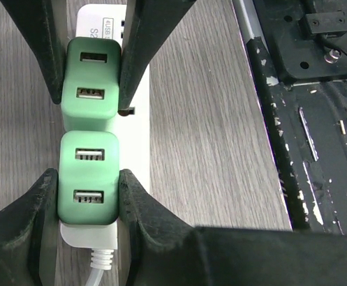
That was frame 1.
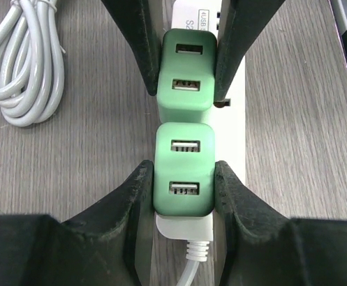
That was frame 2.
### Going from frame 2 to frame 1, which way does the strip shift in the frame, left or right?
left

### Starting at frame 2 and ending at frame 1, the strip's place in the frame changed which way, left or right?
left

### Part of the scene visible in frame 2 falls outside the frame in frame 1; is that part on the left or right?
left

